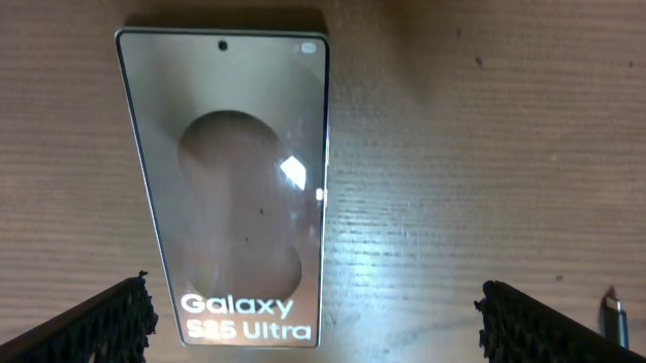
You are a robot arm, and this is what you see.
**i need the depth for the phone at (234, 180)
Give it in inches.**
5.7 in.

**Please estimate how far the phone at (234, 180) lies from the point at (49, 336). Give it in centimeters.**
8.6 cm.

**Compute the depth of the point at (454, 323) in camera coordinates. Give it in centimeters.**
19.7 cm.

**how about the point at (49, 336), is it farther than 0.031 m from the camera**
Yep.

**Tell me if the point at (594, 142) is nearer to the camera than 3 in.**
Nope.

